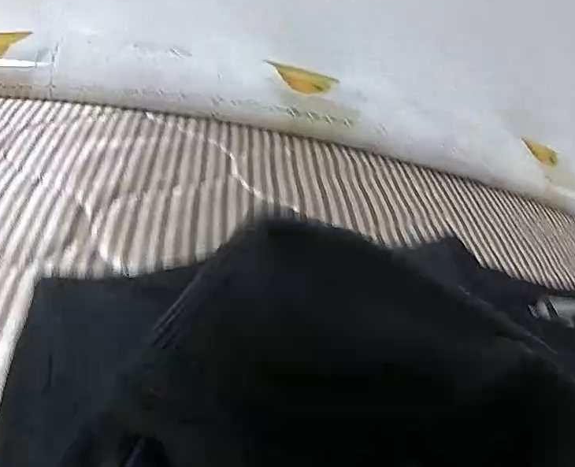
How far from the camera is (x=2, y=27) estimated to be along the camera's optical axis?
1.138ft

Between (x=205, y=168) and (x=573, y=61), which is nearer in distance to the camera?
(x=205, y=168)

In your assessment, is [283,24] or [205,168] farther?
[283,24]

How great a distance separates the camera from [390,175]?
14.15 inches

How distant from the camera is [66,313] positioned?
0.612ft

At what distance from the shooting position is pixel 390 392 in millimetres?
114

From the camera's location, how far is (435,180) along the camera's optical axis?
375 mm

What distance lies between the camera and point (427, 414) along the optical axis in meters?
0.11

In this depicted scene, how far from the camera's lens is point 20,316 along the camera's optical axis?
18.3 cm

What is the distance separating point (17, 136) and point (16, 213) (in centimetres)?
9.1

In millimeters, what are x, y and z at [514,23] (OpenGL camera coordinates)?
(199, 195, -366)

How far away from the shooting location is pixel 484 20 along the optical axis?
367 millimetres

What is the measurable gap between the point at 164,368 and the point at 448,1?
1.231 feet

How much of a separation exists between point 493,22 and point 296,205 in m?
0.26

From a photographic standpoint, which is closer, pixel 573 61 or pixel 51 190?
pixel 51 190

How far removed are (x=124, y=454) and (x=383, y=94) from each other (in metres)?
0.36

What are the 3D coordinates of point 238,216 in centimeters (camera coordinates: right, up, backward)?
(-2.8, 1.0, -27.1)

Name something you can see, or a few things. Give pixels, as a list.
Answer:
- black sweater [360, 368]
